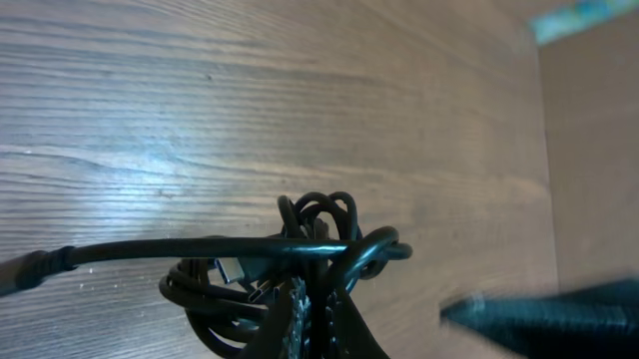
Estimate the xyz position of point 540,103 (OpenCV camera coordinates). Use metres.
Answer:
(0.534, -0.186, 0.780)

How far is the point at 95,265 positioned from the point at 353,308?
0.226 m

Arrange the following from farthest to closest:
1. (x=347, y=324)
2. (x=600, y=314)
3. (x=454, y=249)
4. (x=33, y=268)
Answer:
(x=454, y=249) > (x=33, y=268) > (x=600, y=314) > (x=347, y=324)

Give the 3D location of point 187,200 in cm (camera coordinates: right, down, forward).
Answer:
(-11.0, 1.7, 26.6)

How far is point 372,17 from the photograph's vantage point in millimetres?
429

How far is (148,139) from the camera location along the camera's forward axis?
0.828 feet

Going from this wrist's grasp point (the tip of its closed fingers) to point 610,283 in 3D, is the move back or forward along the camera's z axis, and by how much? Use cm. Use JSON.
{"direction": "forward", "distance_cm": 3.3}

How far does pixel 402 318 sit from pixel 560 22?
80.9 cm

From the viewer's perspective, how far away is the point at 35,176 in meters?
0.210

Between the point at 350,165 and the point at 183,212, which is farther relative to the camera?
the point at 350,165

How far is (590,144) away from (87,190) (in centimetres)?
91.6

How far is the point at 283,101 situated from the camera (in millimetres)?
331

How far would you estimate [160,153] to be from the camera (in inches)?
10.12

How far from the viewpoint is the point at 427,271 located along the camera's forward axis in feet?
1.489

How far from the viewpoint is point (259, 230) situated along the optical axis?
0.998 ft

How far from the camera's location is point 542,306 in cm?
12.4

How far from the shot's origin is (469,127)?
1.840ft

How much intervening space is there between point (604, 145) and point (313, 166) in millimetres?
721

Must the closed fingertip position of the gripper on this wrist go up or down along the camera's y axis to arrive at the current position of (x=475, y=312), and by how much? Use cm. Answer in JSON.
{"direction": "down", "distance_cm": 2.0}

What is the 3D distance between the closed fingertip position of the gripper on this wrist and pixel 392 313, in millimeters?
349

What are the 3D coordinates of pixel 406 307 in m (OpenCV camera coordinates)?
(0.112, 0.166, 0.421)

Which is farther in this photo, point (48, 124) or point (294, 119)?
point (294, 119)

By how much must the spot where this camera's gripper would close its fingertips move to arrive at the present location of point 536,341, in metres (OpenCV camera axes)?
(0.100, 0.040, 0.051)

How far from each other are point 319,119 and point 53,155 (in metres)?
0.233

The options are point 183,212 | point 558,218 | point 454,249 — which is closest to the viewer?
point 183,212

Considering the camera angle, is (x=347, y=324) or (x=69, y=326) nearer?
(x=347, y=324)

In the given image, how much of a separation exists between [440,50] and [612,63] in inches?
18.39
